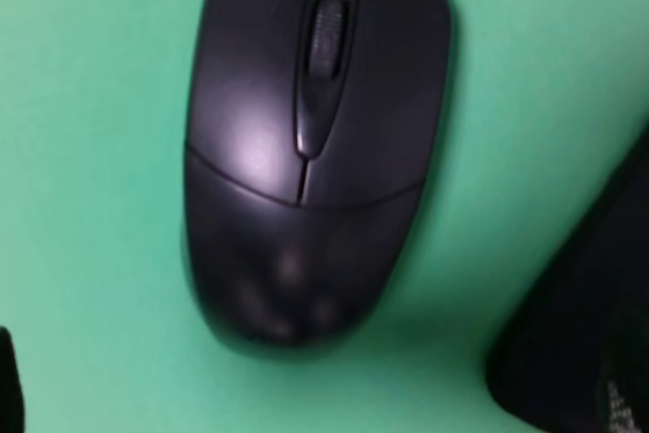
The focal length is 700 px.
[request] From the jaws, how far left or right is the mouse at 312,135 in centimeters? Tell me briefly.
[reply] Roughly 0.3 centimetres right for the mouse at 312,135.
